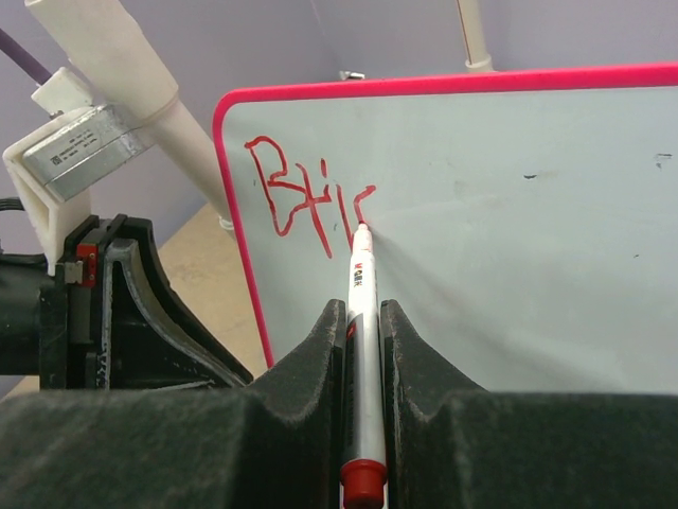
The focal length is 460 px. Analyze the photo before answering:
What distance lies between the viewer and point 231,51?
677 millimetres

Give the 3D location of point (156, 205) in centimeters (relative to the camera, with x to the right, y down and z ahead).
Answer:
(-25.1, -6.8, 65.1)

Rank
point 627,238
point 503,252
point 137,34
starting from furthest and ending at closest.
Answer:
point 137,34 → point 503,252 → point 627,238

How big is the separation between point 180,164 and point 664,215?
9.14 inches

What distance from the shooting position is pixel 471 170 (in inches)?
6.50

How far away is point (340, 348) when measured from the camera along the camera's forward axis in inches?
4.43

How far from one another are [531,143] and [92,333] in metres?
0.204

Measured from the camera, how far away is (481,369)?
0.200 metres

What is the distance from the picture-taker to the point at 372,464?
0.285 feet

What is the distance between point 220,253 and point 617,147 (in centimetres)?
52.1

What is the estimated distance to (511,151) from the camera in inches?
6.05

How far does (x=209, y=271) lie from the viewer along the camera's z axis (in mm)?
583

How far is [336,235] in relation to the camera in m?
0.219

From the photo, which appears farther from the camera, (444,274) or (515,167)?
(444,274)

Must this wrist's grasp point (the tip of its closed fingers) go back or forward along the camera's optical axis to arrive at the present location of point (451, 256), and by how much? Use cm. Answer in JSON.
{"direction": "forward", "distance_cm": 3.7}

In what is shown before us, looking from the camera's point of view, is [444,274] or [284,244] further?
[284,244]

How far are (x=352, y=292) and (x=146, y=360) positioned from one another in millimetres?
136

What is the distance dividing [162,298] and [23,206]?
79 mm

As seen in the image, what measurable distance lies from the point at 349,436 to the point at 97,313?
0.165 metres

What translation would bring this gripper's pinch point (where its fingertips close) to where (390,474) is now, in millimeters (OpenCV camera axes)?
(2, 16, -56)

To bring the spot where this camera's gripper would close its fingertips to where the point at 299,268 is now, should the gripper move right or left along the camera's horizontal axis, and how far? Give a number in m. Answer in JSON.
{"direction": "left", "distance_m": 0.029}

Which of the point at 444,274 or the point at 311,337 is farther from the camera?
the point at 444,274

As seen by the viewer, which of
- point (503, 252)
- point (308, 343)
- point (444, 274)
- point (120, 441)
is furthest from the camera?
point (444, 274)

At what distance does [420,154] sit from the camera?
0.573 feet

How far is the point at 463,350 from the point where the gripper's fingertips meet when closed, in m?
0.074

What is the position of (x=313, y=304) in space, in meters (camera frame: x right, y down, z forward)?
(-0.014, 0.027, 0.251)

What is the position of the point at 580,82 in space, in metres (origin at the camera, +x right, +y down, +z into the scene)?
(0.072, -0.052, 0.133)
